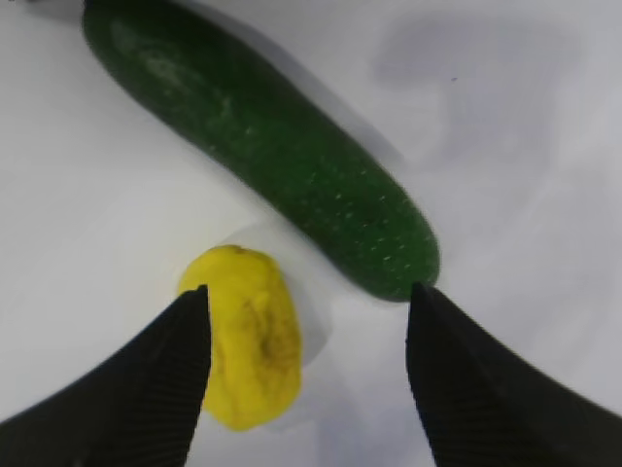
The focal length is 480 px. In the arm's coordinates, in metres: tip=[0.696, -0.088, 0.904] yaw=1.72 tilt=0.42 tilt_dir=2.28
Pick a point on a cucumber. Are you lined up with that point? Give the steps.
Cucumber: at (187, 70)
Where the gripper would land: (244, 250)
Error right in the image ~ -0.018 m
Error up in the image ~ 0.064 m
Image right, in the arm's axes = (cos(yaw), sin(yaw)) = (cos(1.72), sin(1.72)) = (-0.149, 0.989)
Image up, in the arm's axes = (-sin(yaw), cos(yaw)) = (-0.989, -0.149)
Move = error right * image right + error up * image up = -0.018 * (-0.149, 0.989) + 0.064 * (-0.989, -0.149) = (-0.061, -0.027) m
Goal = tip + move = (0.696, -0.088) + (-0.061, -0.027) = (0.635, -0.115) m
Distance to move = sqrt((-0.061)**2 + (-0.027)**2) = 0.067 m
Lined up (within 0.02 m)? 0.067 >= 0.02, so no
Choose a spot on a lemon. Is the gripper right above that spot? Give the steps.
Lemon: at (256, 374)
Where the gripper would land: (244, 250)
Error right in the image ~ -0.002 m
Error up in the image ~ -0.040 m
Image right, in the arm's axes = (cos(yaw), sin(yaw)) = (cos(1.72), sin(1.72)) = (-0.149, 0.989)
Image up, in the arm's axes = (-sin(yaw), cos(yaw)) = (-0.989, -0.149)
Move = error right * image right + error up * image up = -0.002 * (-0.149, 0.989) + (-0.040) * (-0.989, -0.149) = (0.040, 0.004) m
Goal = tip + move = (0.696, -0.088) + (0.040, 0.004) = (0.736, -0.084) m
Distance to move = sqrt(0.040**2 + 0.004**2) = 0.040 m
Lined up (within 0.02 m)? 0.040 >= 0.02, so no
